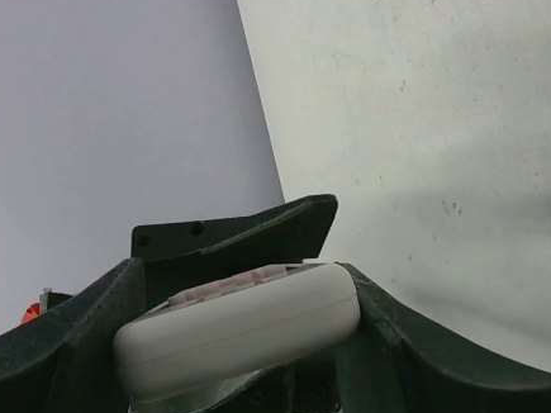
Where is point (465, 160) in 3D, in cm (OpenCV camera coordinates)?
(13.0, -3.2, 34.8)

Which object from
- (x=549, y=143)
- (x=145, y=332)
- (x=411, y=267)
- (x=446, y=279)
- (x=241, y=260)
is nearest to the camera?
(x=145, y=332)

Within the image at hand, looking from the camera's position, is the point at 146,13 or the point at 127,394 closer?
the point at 127,394

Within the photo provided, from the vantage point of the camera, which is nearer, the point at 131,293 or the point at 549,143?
the point at 131,293

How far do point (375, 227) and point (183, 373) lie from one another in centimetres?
42.8

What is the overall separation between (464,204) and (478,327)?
9.7cm

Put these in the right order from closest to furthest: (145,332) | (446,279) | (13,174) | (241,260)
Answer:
(145,332), (241,260), (446,279), (13,174)

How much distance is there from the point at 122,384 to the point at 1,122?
76.9 cm

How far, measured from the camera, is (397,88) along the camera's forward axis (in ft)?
1.334

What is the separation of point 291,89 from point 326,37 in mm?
137

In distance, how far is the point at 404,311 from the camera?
10.1 cm

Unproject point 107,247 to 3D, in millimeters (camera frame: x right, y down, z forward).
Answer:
(-274, 67, 796)

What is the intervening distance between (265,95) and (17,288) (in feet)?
1.610

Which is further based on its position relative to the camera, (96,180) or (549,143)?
(96,180)

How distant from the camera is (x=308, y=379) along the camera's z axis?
0.757 ft

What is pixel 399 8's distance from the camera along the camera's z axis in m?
0.375

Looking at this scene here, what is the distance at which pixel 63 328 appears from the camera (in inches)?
3.40

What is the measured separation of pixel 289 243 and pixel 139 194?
0.613 metres

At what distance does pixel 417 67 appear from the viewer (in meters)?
0.373

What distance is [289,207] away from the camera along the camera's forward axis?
21.5 centimetres

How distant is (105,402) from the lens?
0.098 metres

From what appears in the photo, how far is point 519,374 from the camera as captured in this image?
67mm

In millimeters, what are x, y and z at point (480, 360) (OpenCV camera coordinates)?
(30, 23, 74)
